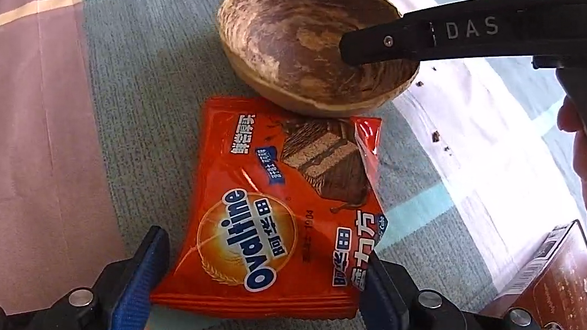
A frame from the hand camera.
To grasp the orange Ovaltine snack packet at pixel (x=279, y=215), what opening width is needed?
6.3 cm
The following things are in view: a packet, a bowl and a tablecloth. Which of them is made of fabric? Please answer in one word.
Tablecloth
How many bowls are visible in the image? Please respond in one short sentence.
There is one bowl visible.
Calculate the distance from the orange Ovaltine snack packet at pixel (x=279, y=215) to the tablecloth at pixel (x=132, y=25).
15.1 cm
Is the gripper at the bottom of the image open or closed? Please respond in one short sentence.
The gripper is open, with its fingers apart.
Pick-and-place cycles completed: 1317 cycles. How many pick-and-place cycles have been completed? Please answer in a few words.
1317 cycles
